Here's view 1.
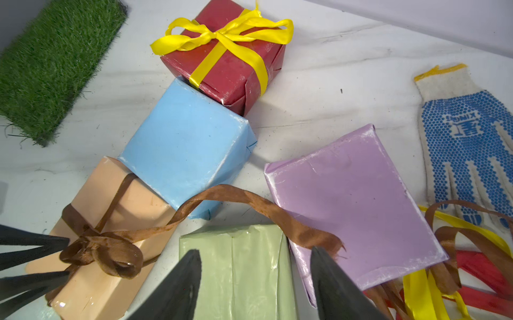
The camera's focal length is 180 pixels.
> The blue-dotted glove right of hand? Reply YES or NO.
YES
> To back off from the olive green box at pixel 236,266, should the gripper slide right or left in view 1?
Right
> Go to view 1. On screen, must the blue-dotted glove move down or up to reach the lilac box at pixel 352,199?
Down
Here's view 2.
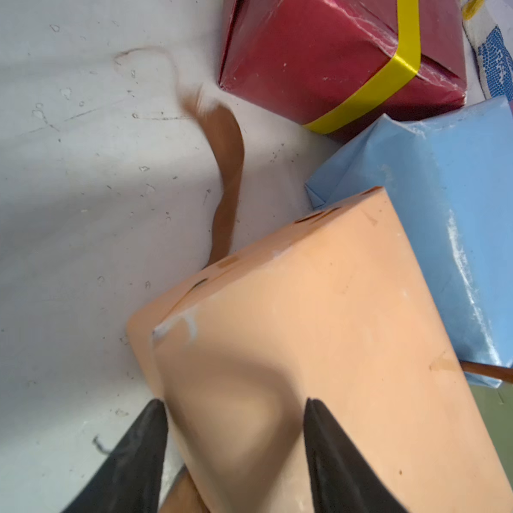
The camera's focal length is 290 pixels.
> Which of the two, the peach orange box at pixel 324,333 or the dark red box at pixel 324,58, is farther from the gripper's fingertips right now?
The dark red box
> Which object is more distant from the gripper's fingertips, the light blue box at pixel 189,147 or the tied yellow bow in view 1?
The tied yellow bow
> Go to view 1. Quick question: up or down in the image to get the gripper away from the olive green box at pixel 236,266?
Up
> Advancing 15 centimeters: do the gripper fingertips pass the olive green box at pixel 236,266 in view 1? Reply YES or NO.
YES
